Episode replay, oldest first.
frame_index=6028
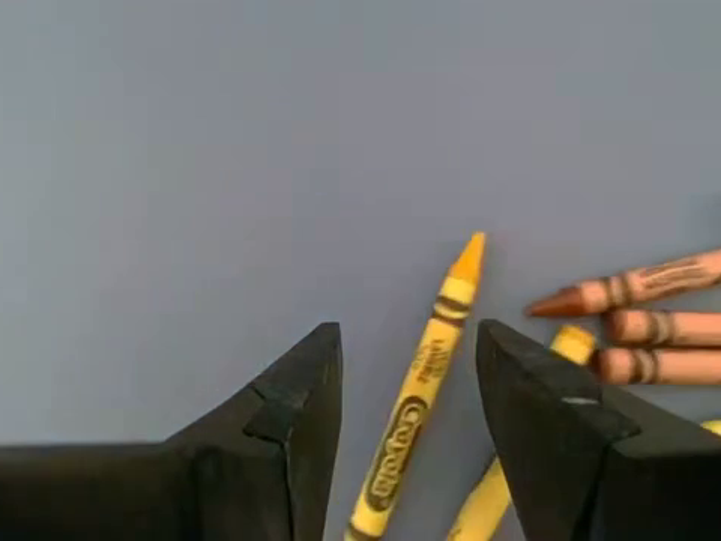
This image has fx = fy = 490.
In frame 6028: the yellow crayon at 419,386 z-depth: 121 mm
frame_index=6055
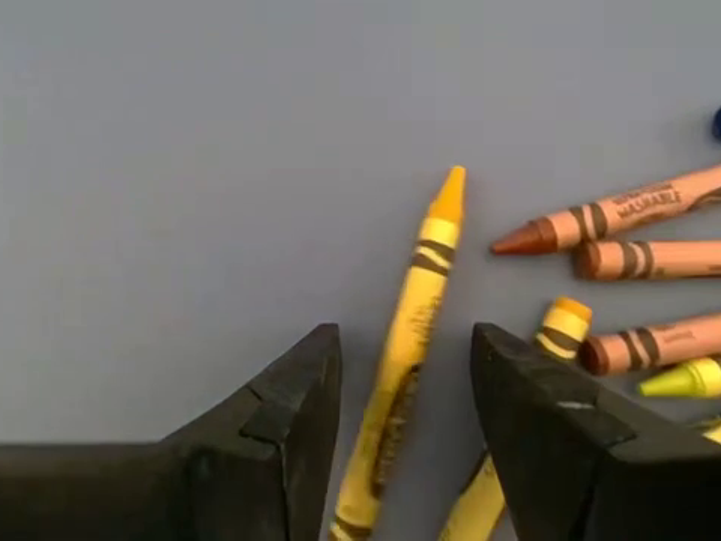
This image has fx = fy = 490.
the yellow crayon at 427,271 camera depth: 101 mm
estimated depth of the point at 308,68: 114 mm
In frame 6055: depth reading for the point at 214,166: 112 mm
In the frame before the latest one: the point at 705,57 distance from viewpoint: 131 mm
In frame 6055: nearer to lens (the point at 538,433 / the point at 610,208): the point at 538,433
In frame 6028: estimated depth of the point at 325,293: 134 mm
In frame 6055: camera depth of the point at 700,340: 102 mm
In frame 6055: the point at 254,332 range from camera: 107 mm
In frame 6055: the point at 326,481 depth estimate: 84 mm
